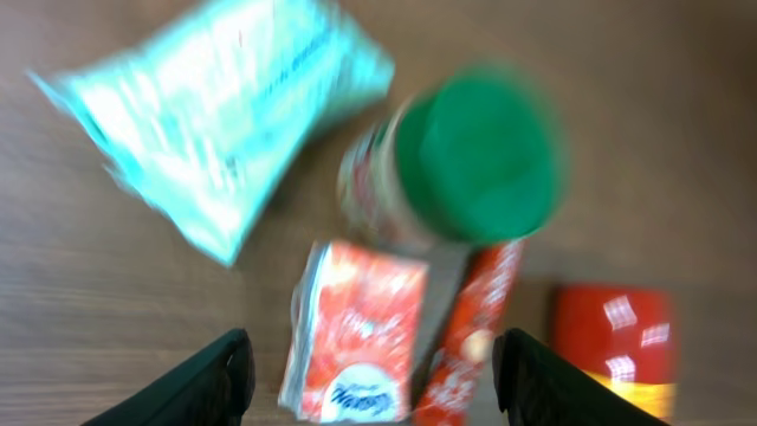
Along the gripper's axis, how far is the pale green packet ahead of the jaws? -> 83 mm
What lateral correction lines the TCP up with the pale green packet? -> left: 70 mm
